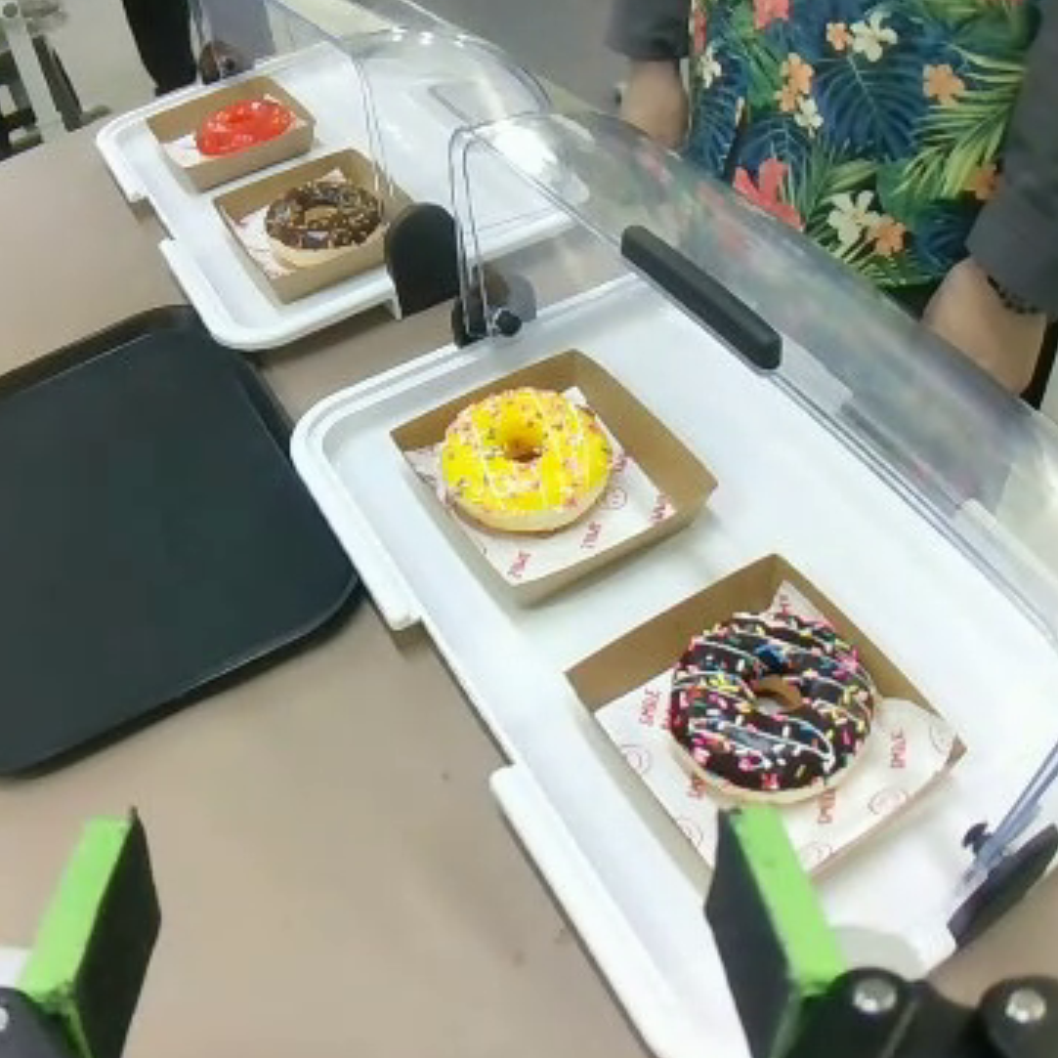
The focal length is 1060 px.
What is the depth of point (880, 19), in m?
0.55
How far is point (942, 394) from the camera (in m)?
0.35
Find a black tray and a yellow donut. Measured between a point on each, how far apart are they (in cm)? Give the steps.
Black tray: at (118, 546), depth ≈ 62.7 cm
Yellow donut: at (523, 455), depth ≈ 58.3 cm
Offset across the image ≈ 24.4 cm
Depth offset = 62.7 − 58.3 = 4.4 cm
Distance = √(offset across the image² + depth offset²) = √(24.4² + 4.4²) = 24.8 cm
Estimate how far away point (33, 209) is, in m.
0.95
